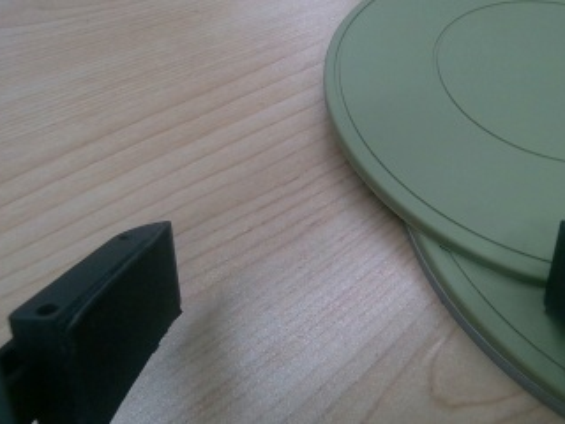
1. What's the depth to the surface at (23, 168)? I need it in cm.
Around 14.6 cm
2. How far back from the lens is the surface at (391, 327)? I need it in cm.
Around 10.5 cm
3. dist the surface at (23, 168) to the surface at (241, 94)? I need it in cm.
Around 8.3 cm
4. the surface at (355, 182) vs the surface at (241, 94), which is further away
The surface at (241, 94)
